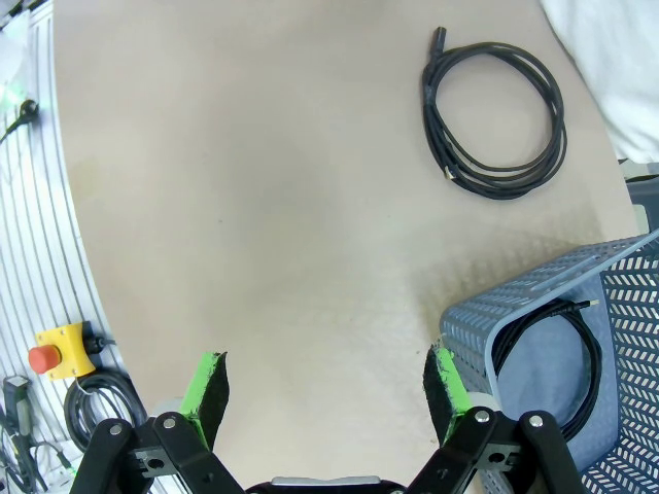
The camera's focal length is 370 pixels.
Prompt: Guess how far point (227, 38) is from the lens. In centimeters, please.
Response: 33.2 cm.

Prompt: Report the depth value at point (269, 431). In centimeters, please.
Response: 33.2 cm.

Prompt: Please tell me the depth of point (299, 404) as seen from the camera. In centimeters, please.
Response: 33.3 cm.

